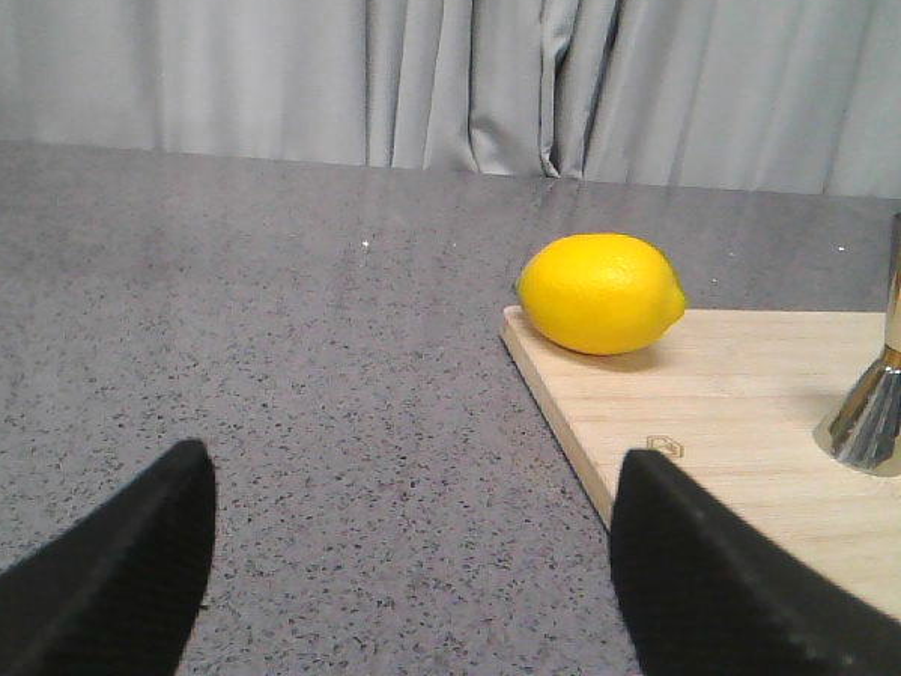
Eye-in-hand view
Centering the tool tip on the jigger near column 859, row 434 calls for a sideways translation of 0.21 m right.
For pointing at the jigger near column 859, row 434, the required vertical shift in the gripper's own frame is down.
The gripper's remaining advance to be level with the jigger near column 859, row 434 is 0.20 m.
